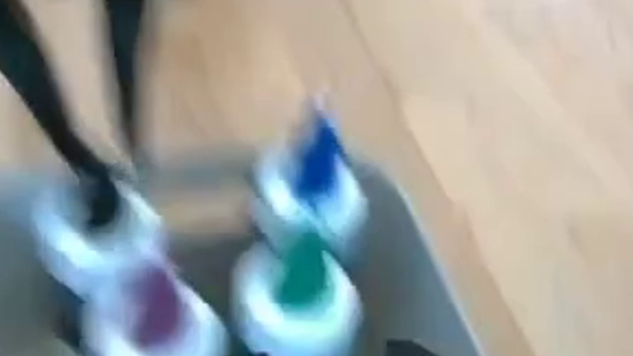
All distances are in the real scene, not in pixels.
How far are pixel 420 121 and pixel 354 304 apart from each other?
0.226 meters

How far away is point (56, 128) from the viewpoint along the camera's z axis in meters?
0.237

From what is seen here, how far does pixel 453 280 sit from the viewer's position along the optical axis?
12.01 inches

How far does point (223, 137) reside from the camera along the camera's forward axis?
348mm

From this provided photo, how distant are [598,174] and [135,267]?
0.913ft

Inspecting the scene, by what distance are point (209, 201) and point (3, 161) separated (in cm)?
9.6

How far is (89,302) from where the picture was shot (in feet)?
0.548

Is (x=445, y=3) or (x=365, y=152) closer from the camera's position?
(x=365, y=152)

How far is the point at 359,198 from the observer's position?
0.622 feet

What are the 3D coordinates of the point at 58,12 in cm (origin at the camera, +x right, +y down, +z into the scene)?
(-14.8, -9.4, 40.4)

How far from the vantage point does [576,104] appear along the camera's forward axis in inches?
16.18

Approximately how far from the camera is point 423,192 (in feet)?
1.118

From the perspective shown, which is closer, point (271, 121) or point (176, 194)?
point (176, 194)

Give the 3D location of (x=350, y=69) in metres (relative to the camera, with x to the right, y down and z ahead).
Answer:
(0.018, -0.059, 0.404)

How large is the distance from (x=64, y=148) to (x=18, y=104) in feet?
0.402

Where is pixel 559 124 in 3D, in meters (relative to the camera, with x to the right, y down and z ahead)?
(0.129, -0.028, 0.396)

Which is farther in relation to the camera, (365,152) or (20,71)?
(365,152)

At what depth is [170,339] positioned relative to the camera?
0.143m

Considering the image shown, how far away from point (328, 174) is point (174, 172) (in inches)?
6.15

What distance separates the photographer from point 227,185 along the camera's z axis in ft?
1.065

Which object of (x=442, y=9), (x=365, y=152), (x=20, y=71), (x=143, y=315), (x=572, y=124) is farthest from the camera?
(x=442, y=9)

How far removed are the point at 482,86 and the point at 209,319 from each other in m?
0.291

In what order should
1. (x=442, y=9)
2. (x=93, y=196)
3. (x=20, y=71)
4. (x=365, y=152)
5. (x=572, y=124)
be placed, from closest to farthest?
1. (x=93, y=196)
2. (x=20, y=71)
3. (x=365, y=152)
4. (x=572, y=124)
5. (x=442, y=9)
